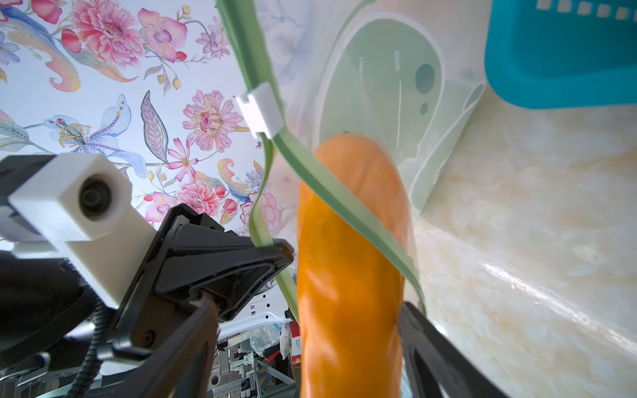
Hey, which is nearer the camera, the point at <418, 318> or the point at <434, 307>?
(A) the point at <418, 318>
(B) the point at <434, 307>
A

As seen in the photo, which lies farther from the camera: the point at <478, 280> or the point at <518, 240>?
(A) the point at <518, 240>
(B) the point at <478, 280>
B

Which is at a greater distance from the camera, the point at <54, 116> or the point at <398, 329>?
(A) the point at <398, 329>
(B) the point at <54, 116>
B

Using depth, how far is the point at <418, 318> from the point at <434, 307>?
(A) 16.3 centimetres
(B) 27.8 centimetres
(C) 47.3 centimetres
B

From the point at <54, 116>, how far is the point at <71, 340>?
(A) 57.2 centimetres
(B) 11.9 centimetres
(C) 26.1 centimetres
A

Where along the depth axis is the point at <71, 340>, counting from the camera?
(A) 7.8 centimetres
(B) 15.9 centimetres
B

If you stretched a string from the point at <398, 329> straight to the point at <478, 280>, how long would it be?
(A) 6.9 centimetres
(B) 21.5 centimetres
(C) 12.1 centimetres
B

